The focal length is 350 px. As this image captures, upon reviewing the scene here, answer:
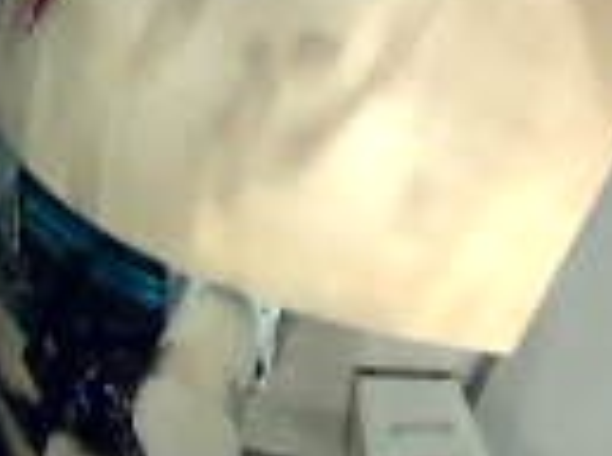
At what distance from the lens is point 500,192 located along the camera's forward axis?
0.324m

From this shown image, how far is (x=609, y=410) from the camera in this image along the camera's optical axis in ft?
1.975

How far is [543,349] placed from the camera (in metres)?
0.901

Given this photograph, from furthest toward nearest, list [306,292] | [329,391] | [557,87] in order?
1. [329,391]
2. [306,292]
3. [557,87]

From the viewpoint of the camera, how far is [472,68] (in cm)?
28.7

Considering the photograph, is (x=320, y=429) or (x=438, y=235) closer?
(x=438, y=235)

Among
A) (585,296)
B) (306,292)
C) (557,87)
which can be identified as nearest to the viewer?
(557,87)

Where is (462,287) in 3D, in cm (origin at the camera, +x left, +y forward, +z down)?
(-15.8, 37.2, 6.6)

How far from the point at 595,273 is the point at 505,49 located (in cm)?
78.4

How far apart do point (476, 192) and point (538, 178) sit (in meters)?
0.068

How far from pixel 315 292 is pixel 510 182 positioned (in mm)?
224

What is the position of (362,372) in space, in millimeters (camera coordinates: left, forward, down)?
(-166, 1411, 534)

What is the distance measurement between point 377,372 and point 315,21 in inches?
52.14

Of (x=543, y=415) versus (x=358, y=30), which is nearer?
(x=358, y=30)

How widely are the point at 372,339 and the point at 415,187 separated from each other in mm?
1099

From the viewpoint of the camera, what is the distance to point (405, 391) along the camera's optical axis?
4.028ft

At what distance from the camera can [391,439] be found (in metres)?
1.062

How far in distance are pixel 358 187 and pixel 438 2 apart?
0.176 m

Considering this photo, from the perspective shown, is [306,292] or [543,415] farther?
[543,415]

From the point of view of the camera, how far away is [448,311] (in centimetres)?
38.6

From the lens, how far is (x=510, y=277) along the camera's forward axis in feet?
1.183

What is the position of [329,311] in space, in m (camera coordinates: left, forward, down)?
(-0.020, 0.401, 0.082)

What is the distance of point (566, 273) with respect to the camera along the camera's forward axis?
2.797 feet
